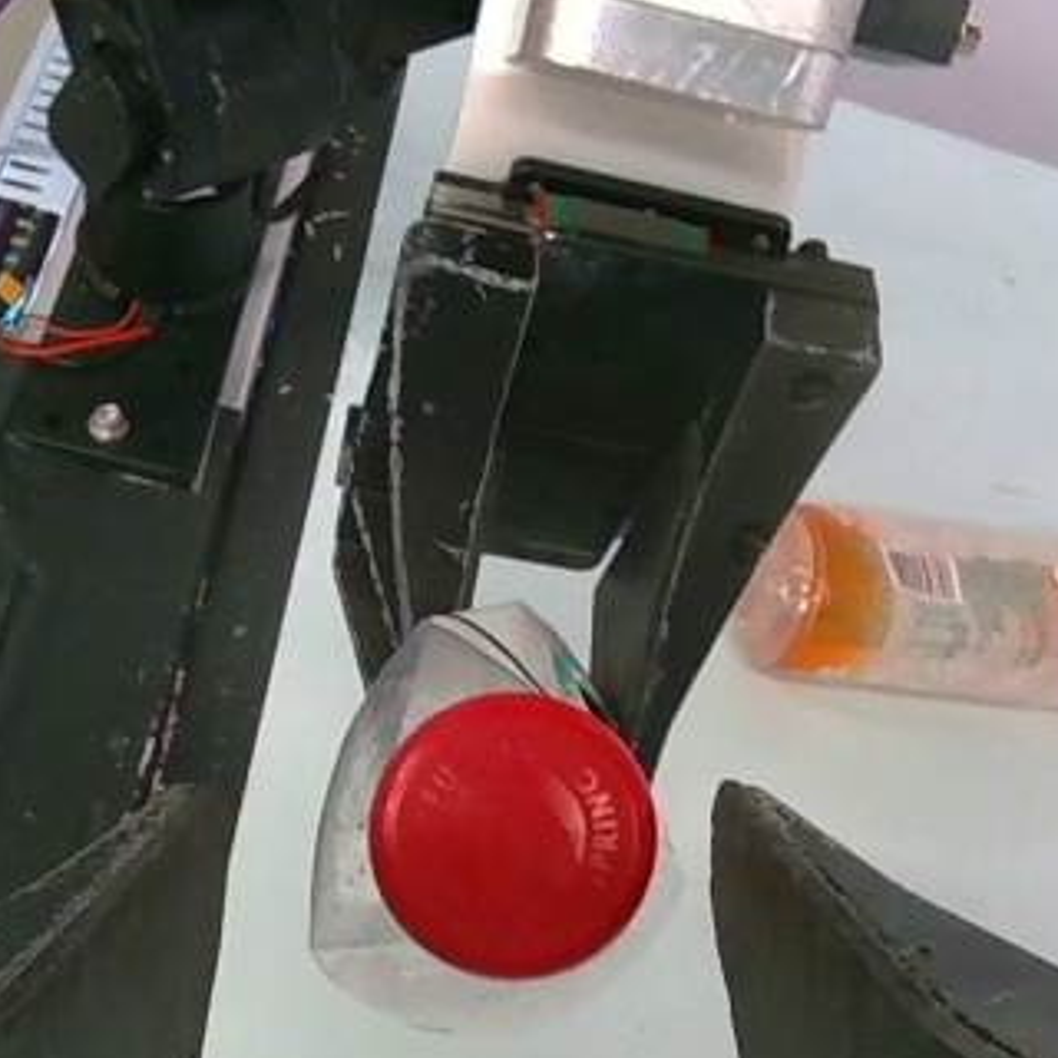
(1) If a box is put right beside the red cap seen at (514, 821) on its left-hand side in the picture, is it horizontally closer to the bottle seen at (861, 600) than the red cap seen at (514, 821) is?
A. yes
B. no
Solution: B.
(2) To touch the bottle seen at (861, 600) and then the red cap seen at (514, 821), should the gripper travel to the left or right?
A. right
B. left
Solution: B.
(3) With pixel rows counted downward from the top edge, which has the larger row number, the bottle seen at (861, 600) or the red cap seen at (514, 821)?
A. the red cap
B. the bottle
Solution: A.
